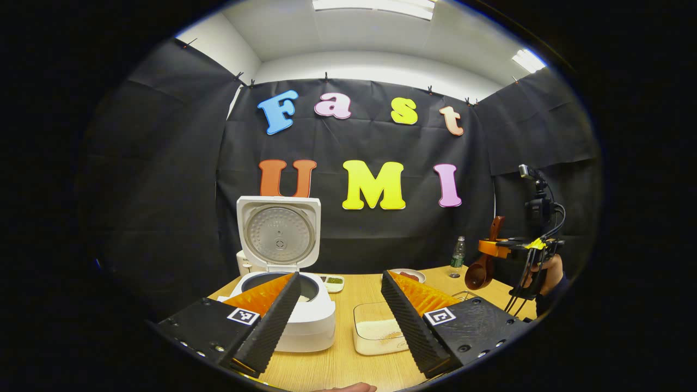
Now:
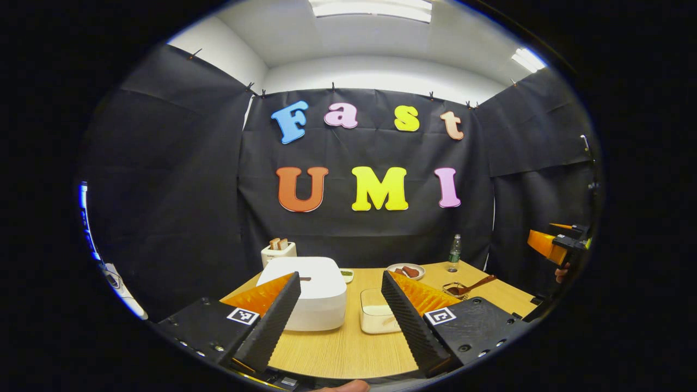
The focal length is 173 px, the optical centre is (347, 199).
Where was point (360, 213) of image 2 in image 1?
[351, 212]
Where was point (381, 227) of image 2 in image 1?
[375, 229]
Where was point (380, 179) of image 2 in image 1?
[374, 175]
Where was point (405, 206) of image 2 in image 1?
[402, 204]
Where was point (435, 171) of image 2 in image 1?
[435, 167]
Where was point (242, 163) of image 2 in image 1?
[224, 155]
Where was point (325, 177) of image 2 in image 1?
[313, 171]
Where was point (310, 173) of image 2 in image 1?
[296, 166]
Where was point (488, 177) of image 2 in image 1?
[488, 176]
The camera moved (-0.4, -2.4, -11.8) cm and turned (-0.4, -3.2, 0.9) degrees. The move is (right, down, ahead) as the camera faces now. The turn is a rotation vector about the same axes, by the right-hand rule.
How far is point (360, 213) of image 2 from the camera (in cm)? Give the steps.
In image 1: (351, 212)
Lens distortion: small
Without the rotation = (351, 212) rotated by (0.4, 3.2, -0.9) degrees = (361, 211)
Disparity in y = 211 − 213 = -2 px, too small to triangulate
Depth by eye ≈ 103.8 cm
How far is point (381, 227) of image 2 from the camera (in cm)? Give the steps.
In image 1: (375, 229)
Lens distortion: small
Without the rotation = (375, 229) rotated by (0.4, 3.2, -0.9) degrees = (385, 228)
Disparity in x = 385 − 381 = 4 px, too small to triangulate
Depth by eye ≈ 102.8 cm
